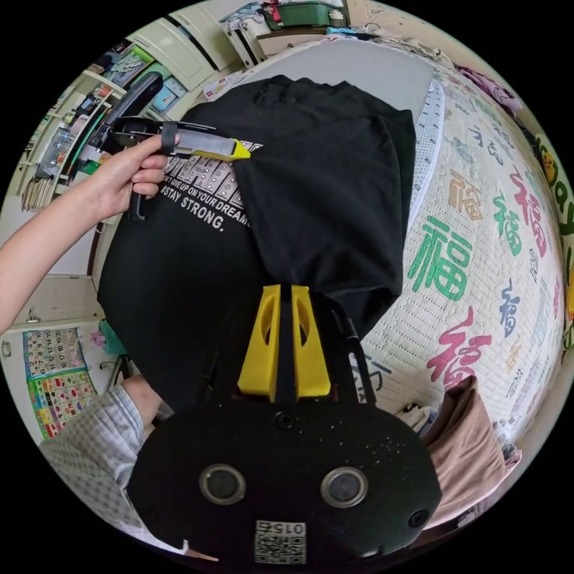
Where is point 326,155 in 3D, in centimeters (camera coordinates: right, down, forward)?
(5.7, -20.0, 19.7)

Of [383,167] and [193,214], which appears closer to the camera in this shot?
[383,167]

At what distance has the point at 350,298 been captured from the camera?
0.20 metres

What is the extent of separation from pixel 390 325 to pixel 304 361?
0.607ft

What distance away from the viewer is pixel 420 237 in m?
0.19

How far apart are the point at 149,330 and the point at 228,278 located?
238mm

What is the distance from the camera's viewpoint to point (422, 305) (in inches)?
7.34

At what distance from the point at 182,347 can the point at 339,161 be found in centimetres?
40.0

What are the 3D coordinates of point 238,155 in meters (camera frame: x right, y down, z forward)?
(-0.081, -0.219, 0.215)

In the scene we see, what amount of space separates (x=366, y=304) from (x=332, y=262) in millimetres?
68

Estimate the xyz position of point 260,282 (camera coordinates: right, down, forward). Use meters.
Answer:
(-0.037, -0.011, 0.224)

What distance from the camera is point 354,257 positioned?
0.629 ft

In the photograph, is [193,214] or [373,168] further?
[193,214]

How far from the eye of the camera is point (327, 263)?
0.667 feet

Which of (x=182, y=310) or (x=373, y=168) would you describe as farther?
(x=182, y=310)

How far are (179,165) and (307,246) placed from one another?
0.36 meters

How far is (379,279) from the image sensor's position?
0.18m

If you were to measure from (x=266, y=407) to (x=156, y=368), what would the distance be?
15.55 inches

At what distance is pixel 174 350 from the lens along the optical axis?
0.27 m

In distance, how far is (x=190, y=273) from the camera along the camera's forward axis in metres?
0.25

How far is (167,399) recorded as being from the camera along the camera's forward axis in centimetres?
28.5
